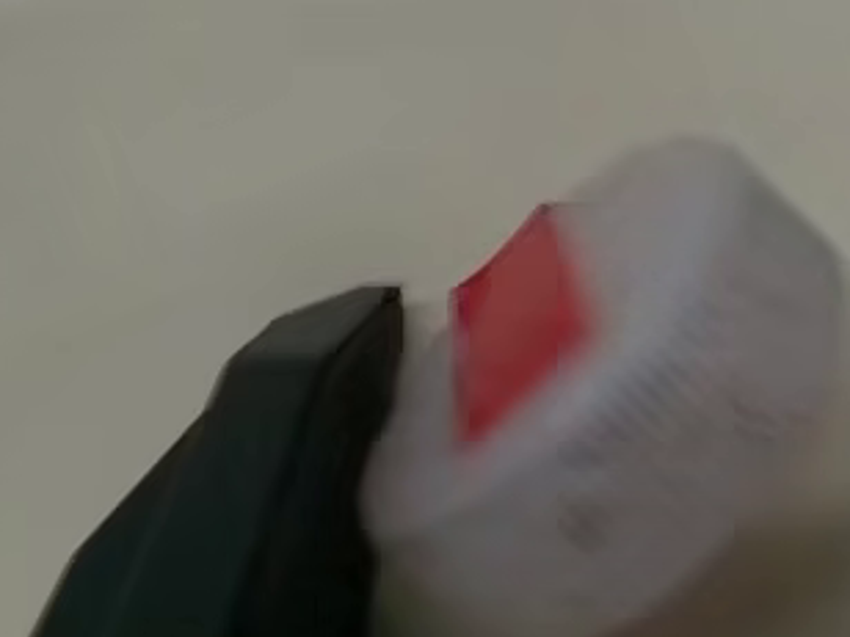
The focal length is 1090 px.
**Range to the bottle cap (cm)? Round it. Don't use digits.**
seven centimetres

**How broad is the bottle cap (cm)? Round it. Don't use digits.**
three centimetres

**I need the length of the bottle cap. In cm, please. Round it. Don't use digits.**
four centimetres

